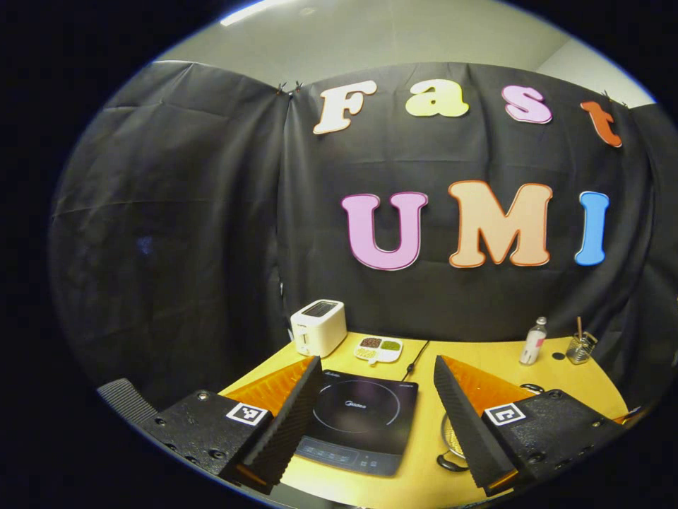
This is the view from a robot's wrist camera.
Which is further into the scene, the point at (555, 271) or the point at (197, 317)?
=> the point at (197, 317)
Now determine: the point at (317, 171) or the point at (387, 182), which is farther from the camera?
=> the point at (317, 171)
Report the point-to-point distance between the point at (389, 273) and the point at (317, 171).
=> 540 mm
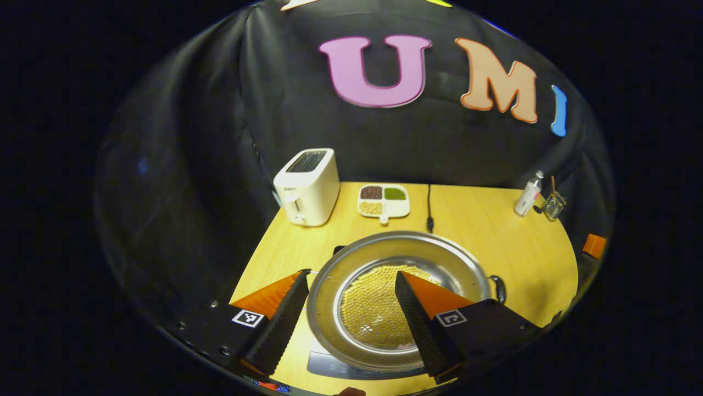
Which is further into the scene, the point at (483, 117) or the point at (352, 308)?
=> the point at (483, 117)
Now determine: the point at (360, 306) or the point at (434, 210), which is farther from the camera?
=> the point at (434, 210)
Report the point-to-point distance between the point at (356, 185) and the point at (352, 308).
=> 481 mm
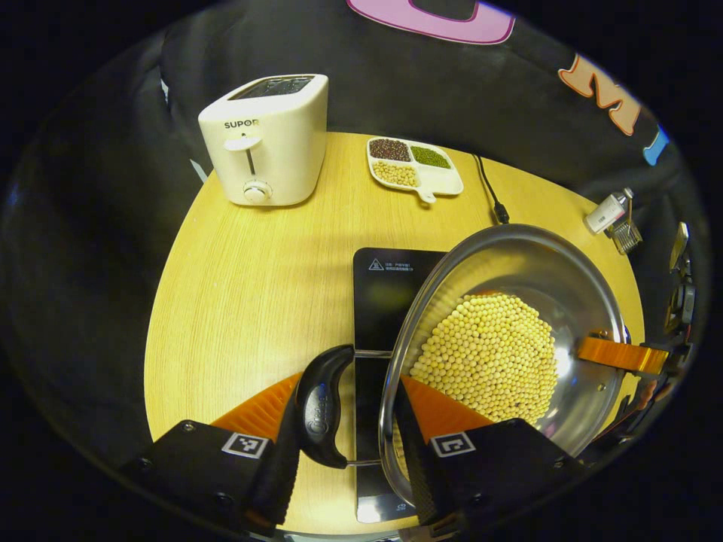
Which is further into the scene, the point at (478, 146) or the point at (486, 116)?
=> the point at (478, 146)
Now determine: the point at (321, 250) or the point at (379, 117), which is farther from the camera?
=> the point at (379, 117)
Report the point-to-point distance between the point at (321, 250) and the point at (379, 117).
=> 320 mm
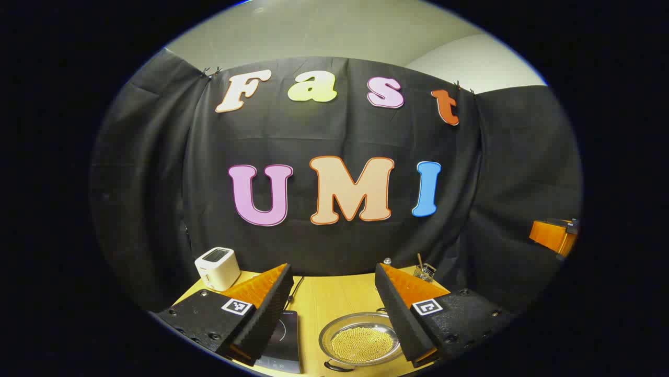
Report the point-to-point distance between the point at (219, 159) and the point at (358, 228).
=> 724 mm
